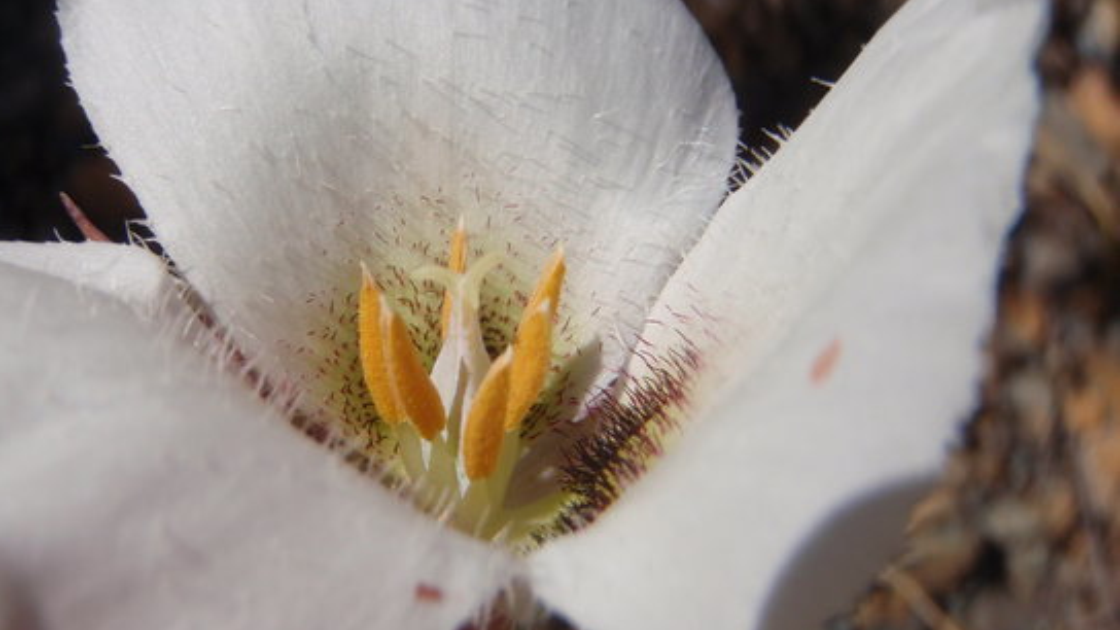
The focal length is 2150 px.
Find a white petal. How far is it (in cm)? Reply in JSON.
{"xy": [85, 476], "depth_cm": 7.3}
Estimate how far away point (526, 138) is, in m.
0.097
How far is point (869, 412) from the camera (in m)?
0.069
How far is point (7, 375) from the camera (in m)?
0.076
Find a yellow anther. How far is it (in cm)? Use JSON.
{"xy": [375, 351], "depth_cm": 9.4}
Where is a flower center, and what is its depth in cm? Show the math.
Position in the image: (462, 394)
Edges: (458, 225), (486, 538)
Apparent size = √((486 − 458)² + (538 − 225)²) = 314 px
Actual size ≈ 1.4 cm
Depth = focal length × actual size ÷ apparent size = 2150 × 1.4 ÷ 314 = 9.6 cm
